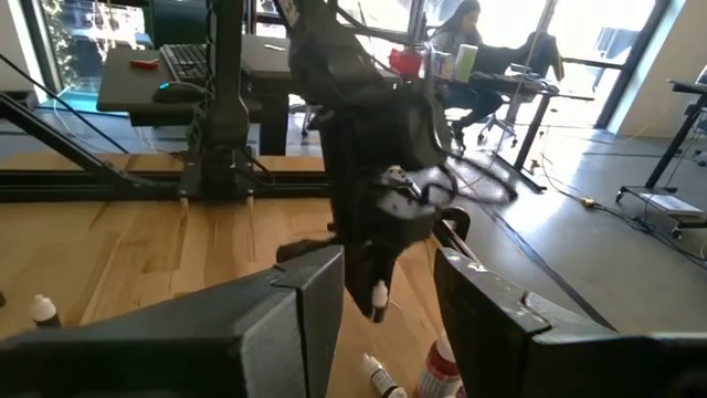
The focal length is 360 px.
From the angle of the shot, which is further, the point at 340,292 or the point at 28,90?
the point at 28,90

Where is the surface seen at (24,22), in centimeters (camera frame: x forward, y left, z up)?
(278.7, 261.3, 138.9)

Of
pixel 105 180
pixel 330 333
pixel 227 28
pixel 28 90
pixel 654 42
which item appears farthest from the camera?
pixel 654 42

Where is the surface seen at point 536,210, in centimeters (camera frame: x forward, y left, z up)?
(262.4, -128.9, -7.0)

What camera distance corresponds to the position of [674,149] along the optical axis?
109.53 inches

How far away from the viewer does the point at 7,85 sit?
9.028ft

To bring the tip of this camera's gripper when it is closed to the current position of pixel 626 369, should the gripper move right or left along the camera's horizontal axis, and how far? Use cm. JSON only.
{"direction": "right", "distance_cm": 1.9}

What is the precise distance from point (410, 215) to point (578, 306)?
1871 millimetres

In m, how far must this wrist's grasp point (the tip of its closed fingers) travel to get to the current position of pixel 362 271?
0.252

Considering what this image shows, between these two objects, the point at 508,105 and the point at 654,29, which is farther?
the point at 654,29

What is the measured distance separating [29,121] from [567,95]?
9.735 ft

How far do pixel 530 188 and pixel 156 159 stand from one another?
9.444ft

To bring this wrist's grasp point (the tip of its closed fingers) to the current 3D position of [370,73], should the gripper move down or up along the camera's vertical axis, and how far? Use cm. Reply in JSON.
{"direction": "up", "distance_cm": 14.5}

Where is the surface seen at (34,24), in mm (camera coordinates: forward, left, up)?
(2814, 2563, 1387)

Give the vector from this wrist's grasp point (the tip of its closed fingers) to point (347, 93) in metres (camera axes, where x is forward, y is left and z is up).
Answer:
(0.212, 0.022, 0.114)

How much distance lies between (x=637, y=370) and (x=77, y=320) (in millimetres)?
501

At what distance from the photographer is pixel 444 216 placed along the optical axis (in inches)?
25.36

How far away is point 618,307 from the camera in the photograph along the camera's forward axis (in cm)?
182.5

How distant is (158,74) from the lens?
38.82 inches

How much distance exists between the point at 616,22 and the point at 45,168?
504.6cm

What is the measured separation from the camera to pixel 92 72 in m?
3.081

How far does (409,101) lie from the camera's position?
29.1 centimetres

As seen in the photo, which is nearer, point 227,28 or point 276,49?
point 227,28

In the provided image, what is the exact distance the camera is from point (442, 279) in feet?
0.319

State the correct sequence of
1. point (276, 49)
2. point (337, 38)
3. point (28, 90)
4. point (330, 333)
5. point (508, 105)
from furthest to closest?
point (508, 105) > point (28, 90) > point (276, 49) > point (337, 38) > point (330, 333)

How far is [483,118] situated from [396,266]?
115.33 inches

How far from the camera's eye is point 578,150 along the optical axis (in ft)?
12.636
